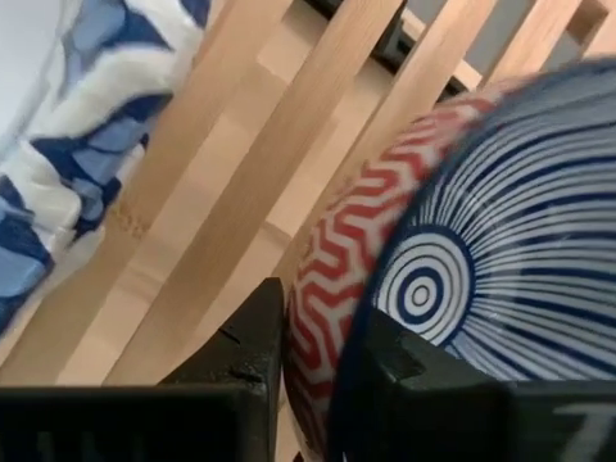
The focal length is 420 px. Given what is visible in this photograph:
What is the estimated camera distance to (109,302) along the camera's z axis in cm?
12.7

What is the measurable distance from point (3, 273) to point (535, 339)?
0.151 m

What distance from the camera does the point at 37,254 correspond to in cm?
6.1

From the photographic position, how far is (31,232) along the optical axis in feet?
0.201

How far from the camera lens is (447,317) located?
0.140 meters

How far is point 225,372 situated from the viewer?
60 mm

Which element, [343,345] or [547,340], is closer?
[343,345]

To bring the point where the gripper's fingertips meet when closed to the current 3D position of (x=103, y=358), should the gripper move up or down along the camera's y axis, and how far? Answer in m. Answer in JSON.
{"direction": "down", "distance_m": 0.022}

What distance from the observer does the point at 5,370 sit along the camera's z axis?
0.382ft

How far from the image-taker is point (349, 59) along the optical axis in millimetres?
138

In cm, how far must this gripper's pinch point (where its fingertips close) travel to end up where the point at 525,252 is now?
7.6

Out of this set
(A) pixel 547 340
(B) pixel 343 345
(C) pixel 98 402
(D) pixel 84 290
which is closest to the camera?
(C) pixel 98 402

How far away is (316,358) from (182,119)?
0.274ft

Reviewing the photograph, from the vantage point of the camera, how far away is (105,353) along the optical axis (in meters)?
0.125

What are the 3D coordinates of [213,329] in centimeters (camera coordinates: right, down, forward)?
(-3.3, 3.4, 14.1)

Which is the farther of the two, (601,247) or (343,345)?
(601,247)

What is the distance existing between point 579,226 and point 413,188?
85 mm

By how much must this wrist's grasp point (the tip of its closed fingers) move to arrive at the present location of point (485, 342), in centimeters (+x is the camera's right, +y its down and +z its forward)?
(5.9, 1.8, 3.5)

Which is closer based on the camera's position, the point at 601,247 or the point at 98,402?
the point at 98,402

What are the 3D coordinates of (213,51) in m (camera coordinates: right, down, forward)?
(-0.029, -0.055, 0.125)

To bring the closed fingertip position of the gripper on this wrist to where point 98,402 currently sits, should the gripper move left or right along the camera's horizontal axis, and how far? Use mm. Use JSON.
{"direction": "left", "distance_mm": 17}

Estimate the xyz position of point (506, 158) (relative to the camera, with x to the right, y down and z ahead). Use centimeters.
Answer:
(5.4, -2.0, 12.0)

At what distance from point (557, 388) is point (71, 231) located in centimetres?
6.6

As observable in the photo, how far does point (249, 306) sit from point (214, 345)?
0.018m

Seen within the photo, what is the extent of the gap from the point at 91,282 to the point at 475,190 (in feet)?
0.384

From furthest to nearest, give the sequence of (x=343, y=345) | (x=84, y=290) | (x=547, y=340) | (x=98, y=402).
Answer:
(x=547, y=340) → (x=84, y=290) → (x=343, y=345) → (x=98, y=402)

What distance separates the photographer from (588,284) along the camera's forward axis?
5.48 inches
